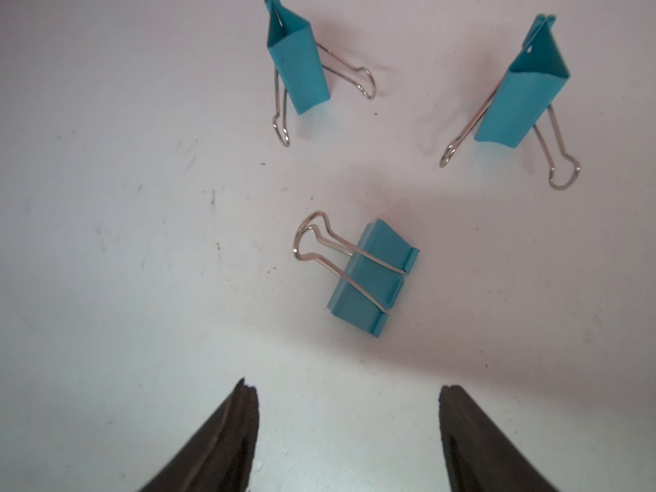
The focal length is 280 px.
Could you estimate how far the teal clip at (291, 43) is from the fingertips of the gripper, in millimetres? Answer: Approximately 172 mm
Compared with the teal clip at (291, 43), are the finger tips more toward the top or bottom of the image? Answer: Bottom
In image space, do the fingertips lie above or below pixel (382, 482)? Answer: Above
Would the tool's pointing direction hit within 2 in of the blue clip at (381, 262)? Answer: Yes
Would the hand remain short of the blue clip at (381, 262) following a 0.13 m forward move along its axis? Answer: No
